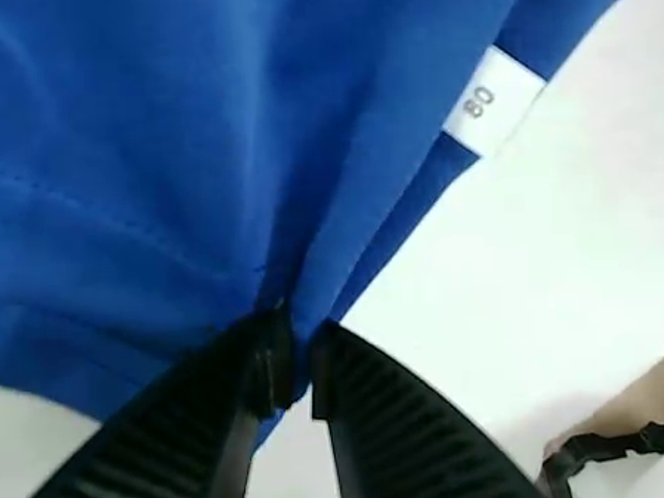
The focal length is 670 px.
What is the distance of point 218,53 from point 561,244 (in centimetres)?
8.8

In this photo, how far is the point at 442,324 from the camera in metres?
0.154

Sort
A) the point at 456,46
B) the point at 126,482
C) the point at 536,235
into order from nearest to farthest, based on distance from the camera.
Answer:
the point at 126,482, the point at 456,46, the point at 536,235

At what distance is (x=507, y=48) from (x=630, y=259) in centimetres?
7.0

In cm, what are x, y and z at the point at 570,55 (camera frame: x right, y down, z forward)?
(4.2, -3.4, 11.8)

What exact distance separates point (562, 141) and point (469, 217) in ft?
0.077

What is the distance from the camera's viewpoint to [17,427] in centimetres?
13.6

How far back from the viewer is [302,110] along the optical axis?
0.114 meters

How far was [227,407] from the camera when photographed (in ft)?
0.336

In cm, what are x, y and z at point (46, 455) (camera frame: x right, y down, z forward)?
(-6.0, 4.4, 14.3)

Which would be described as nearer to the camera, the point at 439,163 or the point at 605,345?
the point at 439,163

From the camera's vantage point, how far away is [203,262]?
0.410ft

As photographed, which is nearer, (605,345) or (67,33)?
(67,33)

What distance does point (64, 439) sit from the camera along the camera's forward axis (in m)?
0.142

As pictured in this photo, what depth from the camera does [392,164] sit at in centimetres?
11.7

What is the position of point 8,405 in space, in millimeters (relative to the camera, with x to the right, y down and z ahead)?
(-64, 31, 132)

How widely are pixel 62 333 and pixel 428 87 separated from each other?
0.263 ft

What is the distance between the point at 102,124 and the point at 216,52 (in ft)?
0.076

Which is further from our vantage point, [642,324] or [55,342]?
[642,324]

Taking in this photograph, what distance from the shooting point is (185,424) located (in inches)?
3.84

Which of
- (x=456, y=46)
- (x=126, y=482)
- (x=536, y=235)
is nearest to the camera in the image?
(x=126, y=482)

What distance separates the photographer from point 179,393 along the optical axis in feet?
0.341

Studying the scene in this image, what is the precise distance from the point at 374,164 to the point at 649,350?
0.110 m
